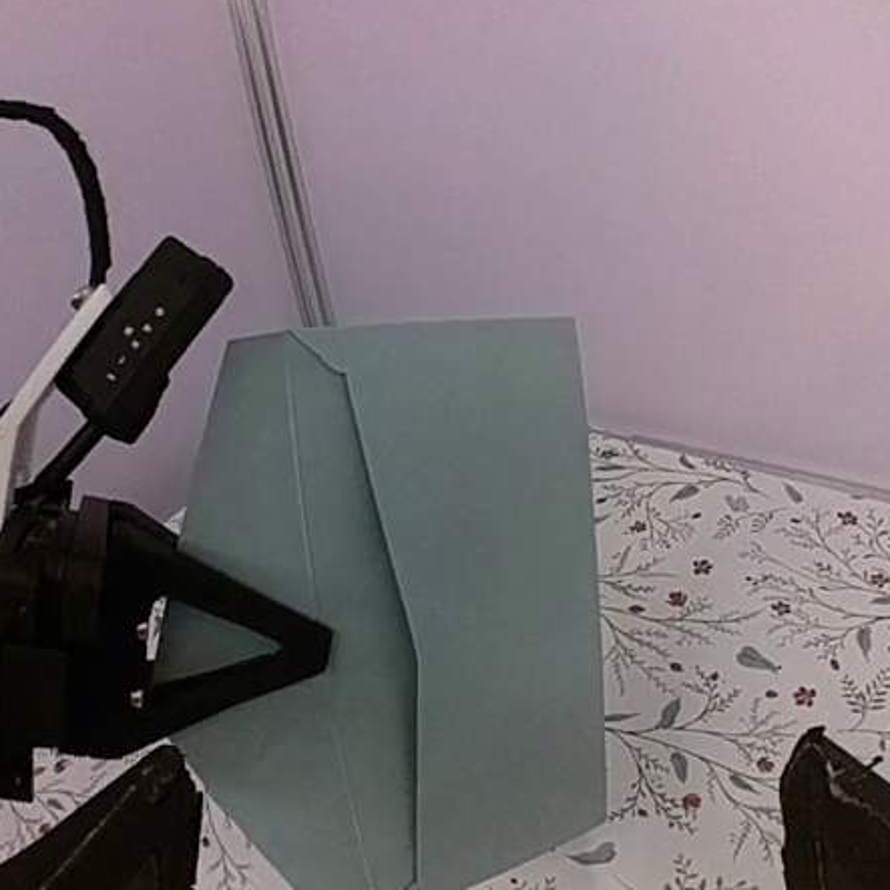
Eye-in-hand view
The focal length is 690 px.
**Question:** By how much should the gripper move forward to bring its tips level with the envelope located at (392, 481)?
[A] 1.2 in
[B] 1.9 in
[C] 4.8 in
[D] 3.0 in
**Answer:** C

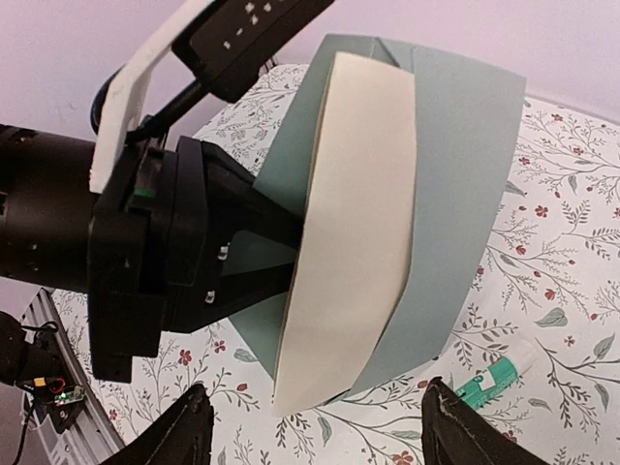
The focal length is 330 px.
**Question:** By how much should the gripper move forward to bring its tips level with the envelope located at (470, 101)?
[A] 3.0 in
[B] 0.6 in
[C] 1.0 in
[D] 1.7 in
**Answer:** A

